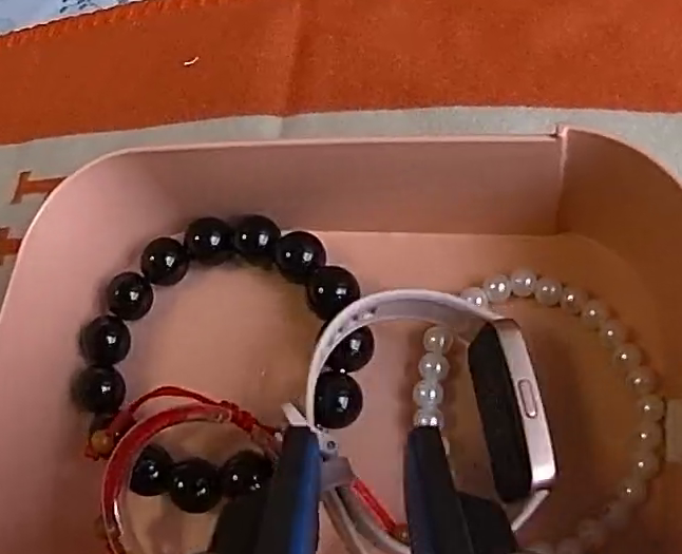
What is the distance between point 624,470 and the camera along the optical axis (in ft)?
0.476

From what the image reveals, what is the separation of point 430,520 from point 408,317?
0.079 metres

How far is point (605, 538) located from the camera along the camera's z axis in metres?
0.139

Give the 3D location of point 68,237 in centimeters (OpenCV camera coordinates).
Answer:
(-8.0, -1.1, 17.8)

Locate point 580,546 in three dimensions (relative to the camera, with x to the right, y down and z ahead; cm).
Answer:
(5.7, 6.5, 13.9)

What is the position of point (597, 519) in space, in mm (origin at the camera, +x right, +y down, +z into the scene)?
(62, 59, 141)

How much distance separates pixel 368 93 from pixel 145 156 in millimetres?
85

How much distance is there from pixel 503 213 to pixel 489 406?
0.055 meters

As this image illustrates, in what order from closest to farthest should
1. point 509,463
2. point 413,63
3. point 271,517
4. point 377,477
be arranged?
point 271,517, point 509,463, point 377,477, point 413,63

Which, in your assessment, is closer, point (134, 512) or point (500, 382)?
point (500, 382)

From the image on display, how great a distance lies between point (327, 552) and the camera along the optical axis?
15.7 cm

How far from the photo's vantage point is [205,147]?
164 millimetres

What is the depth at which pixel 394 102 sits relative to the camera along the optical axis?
0.701 feet

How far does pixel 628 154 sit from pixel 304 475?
0.326ft

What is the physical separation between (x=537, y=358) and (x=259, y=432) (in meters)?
0.075

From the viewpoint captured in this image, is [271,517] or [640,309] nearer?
[271,517]

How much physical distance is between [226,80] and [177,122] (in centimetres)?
2.5

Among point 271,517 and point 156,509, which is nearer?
point 271,517

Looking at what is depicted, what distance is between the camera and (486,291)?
0.173m

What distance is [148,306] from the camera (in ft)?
0.637

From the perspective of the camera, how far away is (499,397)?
14.4 cm

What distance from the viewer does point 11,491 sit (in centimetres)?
15.3

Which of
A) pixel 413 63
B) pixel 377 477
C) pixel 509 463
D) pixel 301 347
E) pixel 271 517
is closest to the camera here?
pixel 271 517
